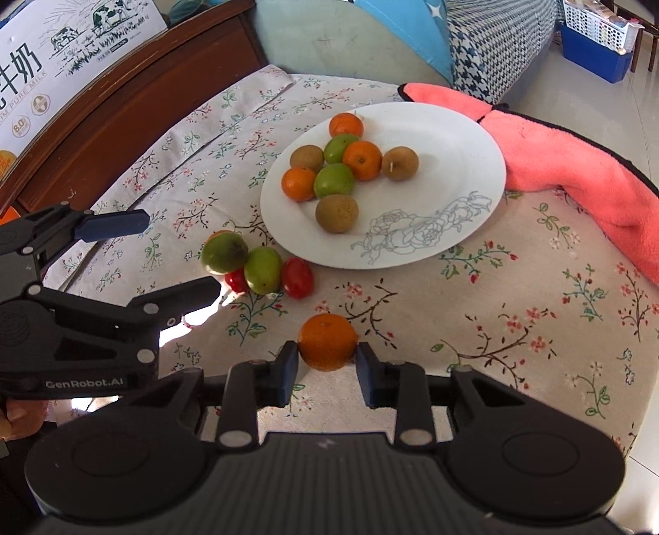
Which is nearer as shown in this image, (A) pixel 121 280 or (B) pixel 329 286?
(B) pixel 329 286

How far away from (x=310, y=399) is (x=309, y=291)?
70 mm

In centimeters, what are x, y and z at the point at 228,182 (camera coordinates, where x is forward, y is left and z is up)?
(30.7, 10.3, 10.2)

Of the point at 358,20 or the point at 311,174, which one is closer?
the point at 311,174

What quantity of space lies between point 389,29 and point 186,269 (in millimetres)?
359

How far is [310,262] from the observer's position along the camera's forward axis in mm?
218

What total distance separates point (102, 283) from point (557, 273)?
17.44 inches

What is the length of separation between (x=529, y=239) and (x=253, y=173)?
10.49 inches

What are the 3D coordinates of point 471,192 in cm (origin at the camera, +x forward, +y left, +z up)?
(19.4, -10.4, 6.0)

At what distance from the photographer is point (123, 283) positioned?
0.278m

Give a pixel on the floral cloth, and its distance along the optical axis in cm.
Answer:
(515, 321), 16.0 cm

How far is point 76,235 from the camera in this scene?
14.9 cm

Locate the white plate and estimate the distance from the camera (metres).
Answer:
(474, 136), 0.220 metres

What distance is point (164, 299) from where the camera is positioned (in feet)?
0.431

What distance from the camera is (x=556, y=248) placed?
17.3 cm

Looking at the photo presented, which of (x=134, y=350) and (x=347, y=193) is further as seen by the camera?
(x=347, y=193)

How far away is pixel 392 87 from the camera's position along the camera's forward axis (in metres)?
0.339

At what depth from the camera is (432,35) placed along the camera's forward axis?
0.852 feet

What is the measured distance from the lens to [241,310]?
0.217 m
